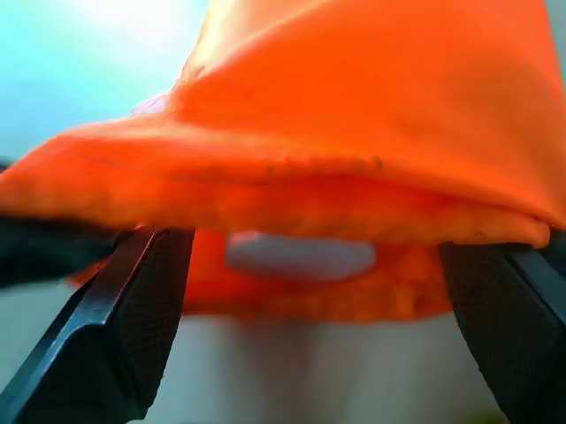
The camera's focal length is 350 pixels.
The estimated depth of pixel (334,178) from the camera is 6.2 cm.
The camera sees pixel (370,309) at a depth of 11.2 cm.
Pixel (453,223) is at a depth of 6.4 cm.
The distance between the lens and pixel (490,323) is 7.0 cm.
